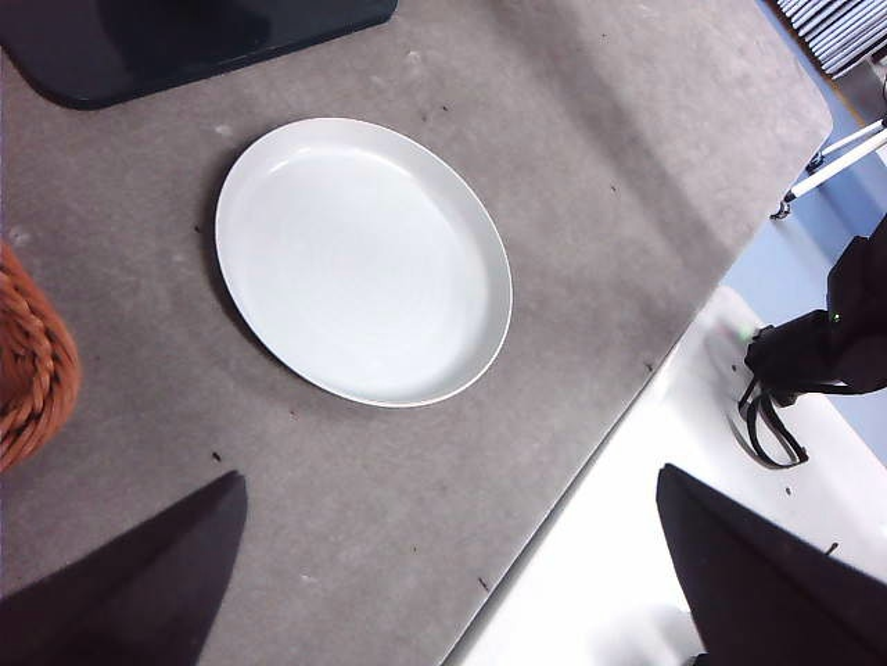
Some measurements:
Comparing the plate at (365,262) and the wicker basket at (38,353), the smaller distance from the camera belongs to the wicker basket.
To fit around the plate at (365,262), the fingers should spread 0.187 metres.
